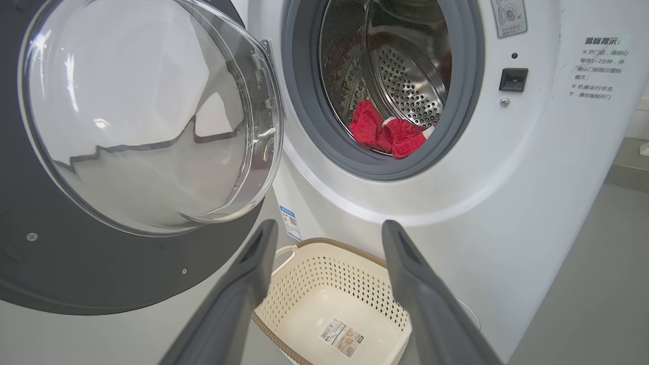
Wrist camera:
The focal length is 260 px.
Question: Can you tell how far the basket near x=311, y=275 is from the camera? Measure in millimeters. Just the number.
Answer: 599

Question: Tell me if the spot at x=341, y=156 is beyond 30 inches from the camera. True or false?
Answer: False

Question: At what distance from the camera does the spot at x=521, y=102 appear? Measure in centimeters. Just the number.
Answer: 25.5

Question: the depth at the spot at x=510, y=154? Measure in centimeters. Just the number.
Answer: 27.8

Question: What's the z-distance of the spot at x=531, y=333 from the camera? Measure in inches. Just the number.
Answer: 14.0

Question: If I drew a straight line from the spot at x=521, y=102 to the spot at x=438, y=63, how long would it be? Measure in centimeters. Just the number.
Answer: 40.5

